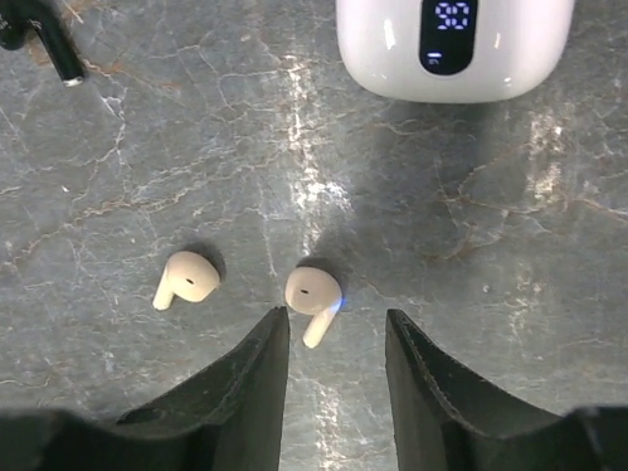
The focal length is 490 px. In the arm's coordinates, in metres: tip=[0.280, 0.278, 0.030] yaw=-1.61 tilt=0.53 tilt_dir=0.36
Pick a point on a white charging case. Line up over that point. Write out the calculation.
White charging case: pixel (442, 24)
Spot straight below the gripper: (349, 294)
Offset right in the image ≈ 0.026 m
Offset up in the image ≈ 0.080 m
Image right, in the arm's axes = (cos(yaw), sin(yaw)) = (cos(-1.61), sin(-1.61)) = (-0.039, -0.999)
Image up, in the arm's axes = (-sin(yaw), cos(yaw)) = (0.999, -0.039)
Move = offset right × image right + offset up × image up = 0.026 × (-0.039, -0.999) + 0.080 × (0.999, -0.039) = (0.079, -0.029) m
New position = tip + move = (0.280, 0.278) + (0.079, -0.029) = (0.359, 0.249) m
Distance to move = √(0.079² + (-0.029)²) = 0.084 m
Already lined up (within 0.02 m)? 0.084 ≥ 0.02, so no
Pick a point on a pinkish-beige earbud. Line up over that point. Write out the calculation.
Pinkish-beige earbud: pixel (190, 276)
Spot straight below the gripper: (349, 294)
Offset right in the image ≈ -0.051 m
Offset up in the image ≈ 0.007 m
Image right, in the arm's axes = (cos(yaw), sin(yaw)) = (cos(-1.61), sin(-1.61)) = (-0.039, -0.999)
Image up, in the arm's axes = (-sin(yaw), cos(yaw)) = (0.999, -0.039)
Move = offset right × image right + offset up × image up = -0.051 × (-0.039, -0.999) + 0.007 × (0.999, -0.039) = (0.009, 0.051) m
New position = tip + move = (0.280, 0.278) + (0.009, 0.051) = (0.289, 0.329) m
Distance to move = √(0.009² + 0.051²) = 0.052 m
Already lined up (within 0.02 m)? 0.052 ≥ 0.02, so no
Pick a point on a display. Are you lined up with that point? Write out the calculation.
Display: pixel (451, 1)
Spot straight below the gripper: (349, 294)
Offset right in the image ≈ 0.028 m
Offset up in the image ≈ 0.085 m
Image right, in the arm's axes = (cos(yaw), sin(yaw)) = (cos(-1.61), sin(-1.61)) = (-0.039, -0.999)
Image up, in the arm's axes = (-sin(yaw), cos(yaw)) = (0.999, -0.039)
Move = offset right × image right + offset up × image up = 0.028 × (-0.039, -0.999) + 0.085 × (0.999, -0.039) = (0.084, -0.031) m
New position = tip + move = (0.280, 0.278) + (0.084, -0.031) = (0.364, 0.247) m
Distance to move = √(0.084² + (-0.031)²) = 0.090 m
Lined up (within 0.02 m)? 0.090 ≥ 0.02, so no
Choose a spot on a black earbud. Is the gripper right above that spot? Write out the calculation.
Black earbud: pixel (11, 10)
Spot straight below the gripper: (349, 294)
Offset right in the image ≈ -0.095 m
Offset up in the image ≈ 0.087 m
Image right, in the arm's axes = (cos(yaw), sin(yaw)) = (cos(-1.61), sin(-1.61)) = (-0.039, -0.999)
Image up, in the arm's axes = (-sin(yaw), cos(yaw)) = (0.999, -0.039)
Move = offset right × image right + offset up × image up = -0.095 × (-0.039, -0.999) + 0.087 × (0.999, -0.039) = (0.091, 0.092) m
New position = tip + move = (0.280, 0.278) + (0.091, 0.092) = (0.371, 0.370) m
Distance to move = √(0.091² + 0.092²) = 0.129 m
Lined up (within 0.02 m)? 0.129 ≥ 0.02, so no
